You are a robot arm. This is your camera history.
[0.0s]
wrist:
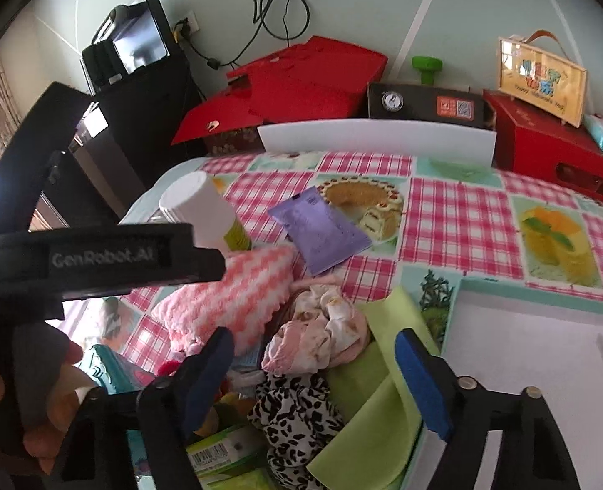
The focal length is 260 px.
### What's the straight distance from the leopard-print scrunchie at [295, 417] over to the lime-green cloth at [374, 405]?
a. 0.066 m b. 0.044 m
b

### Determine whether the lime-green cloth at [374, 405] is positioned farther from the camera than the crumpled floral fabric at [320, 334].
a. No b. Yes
a

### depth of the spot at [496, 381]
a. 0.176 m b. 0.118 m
b

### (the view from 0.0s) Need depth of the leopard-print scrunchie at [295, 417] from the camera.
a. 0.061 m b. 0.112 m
b

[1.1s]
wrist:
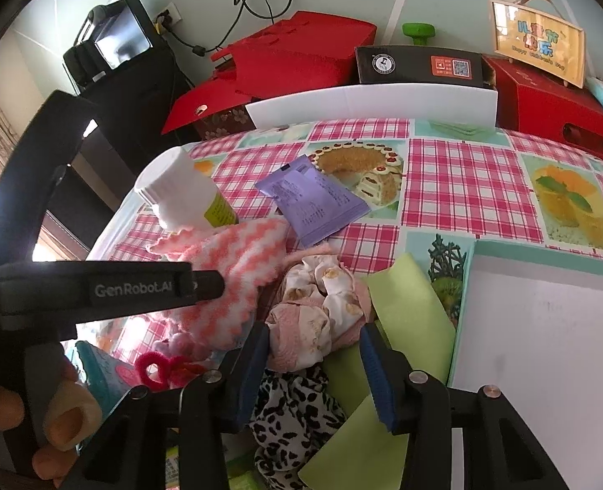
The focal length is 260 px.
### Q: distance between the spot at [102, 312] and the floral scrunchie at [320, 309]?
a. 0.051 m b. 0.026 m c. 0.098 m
c

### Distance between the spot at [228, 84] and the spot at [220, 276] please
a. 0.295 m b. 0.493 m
b

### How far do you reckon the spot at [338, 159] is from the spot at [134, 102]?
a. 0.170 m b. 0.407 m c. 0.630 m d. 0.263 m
c

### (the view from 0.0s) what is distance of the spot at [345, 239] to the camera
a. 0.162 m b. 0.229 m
b

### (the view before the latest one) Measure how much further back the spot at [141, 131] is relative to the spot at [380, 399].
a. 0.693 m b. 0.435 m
b

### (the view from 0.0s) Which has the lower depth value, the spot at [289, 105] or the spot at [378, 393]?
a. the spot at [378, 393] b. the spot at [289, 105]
a

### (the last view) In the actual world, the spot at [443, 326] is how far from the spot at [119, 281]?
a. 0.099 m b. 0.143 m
b

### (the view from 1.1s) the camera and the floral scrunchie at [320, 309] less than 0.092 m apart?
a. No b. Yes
a

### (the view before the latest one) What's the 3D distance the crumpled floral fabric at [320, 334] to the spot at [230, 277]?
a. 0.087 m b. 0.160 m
a

